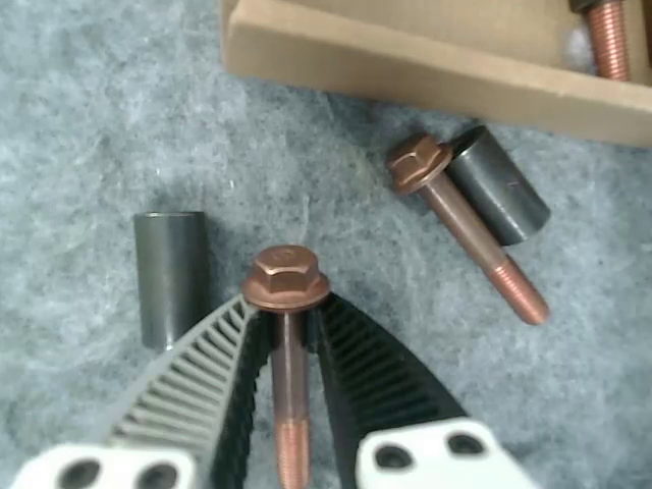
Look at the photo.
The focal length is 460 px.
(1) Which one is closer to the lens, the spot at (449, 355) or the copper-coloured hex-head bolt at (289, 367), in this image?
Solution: The copper-coloured hex-head bolt at (289, 367)
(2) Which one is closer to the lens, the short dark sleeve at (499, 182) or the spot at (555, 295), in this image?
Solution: The short dark sleeve at (499, 182)
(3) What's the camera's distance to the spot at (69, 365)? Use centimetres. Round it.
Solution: 13 centimetres
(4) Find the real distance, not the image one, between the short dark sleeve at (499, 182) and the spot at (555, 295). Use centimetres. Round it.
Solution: 5 centimetres
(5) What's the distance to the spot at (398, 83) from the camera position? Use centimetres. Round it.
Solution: 13 centimetres
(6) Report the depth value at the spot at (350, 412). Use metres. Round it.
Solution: 0.09 metres
